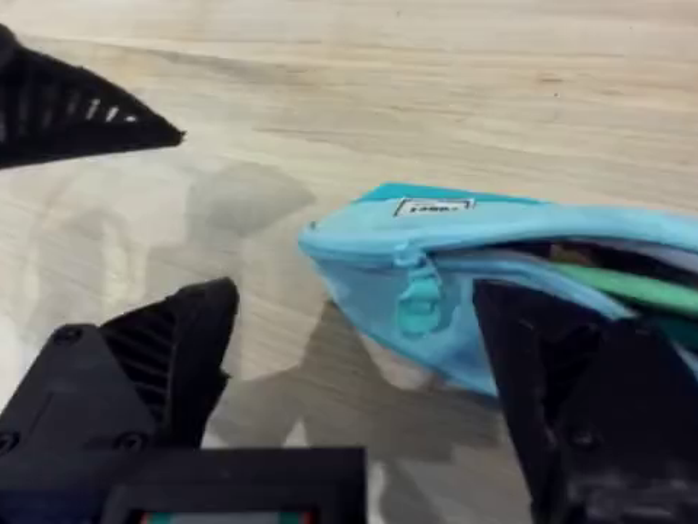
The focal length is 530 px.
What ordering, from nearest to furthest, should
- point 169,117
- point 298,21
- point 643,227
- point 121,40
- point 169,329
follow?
1. point 169,329
2. point 643,227
3. point 298,21
4. point 169,117
5. point 121,40

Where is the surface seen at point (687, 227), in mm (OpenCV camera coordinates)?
(115, -12, 180)

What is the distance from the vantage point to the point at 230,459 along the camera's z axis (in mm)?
104

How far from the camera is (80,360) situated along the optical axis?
136 millimetres

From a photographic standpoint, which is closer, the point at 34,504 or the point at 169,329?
the point at 34,504

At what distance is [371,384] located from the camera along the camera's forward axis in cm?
27.8

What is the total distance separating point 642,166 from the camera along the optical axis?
9.86 inches

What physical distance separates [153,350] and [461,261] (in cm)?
11.6

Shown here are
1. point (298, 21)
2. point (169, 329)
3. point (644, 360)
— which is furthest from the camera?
point (298, 21)

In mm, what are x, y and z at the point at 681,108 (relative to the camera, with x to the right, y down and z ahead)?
(157, -73, 249)

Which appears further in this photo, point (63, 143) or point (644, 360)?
point (63, 143)

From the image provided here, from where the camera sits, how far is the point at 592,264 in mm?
207

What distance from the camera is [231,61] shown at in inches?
14.11

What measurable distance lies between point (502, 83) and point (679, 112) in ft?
0.281

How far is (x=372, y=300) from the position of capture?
22.9 centimetres

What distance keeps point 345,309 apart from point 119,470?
156 millimetres

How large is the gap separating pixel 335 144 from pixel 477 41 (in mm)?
98

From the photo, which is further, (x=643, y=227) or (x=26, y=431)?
(x=643, y=227)

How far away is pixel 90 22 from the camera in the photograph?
0.422 metres

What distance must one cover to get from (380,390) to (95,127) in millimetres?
179

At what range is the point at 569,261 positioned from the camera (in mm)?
206

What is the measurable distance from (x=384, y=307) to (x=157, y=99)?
25.2cm

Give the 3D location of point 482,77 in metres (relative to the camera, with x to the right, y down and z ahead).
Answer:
(0.073, -0.101, 0.289)
